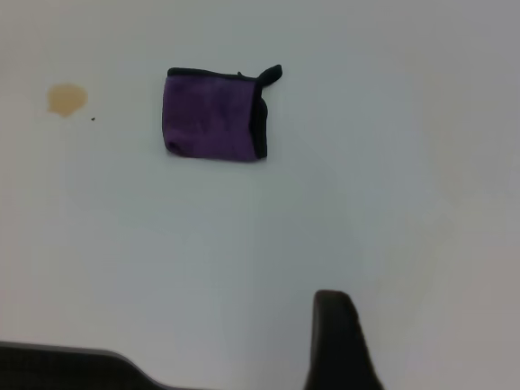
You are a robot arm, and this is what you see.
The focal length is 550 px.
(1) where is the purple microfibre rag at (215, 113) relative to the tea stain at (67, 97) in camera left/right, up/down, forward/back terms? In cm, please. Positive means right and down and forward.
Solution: [16.4, 2.1, -3.2]
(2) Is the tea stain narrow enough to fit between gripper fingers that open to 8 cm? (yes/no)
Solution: yes
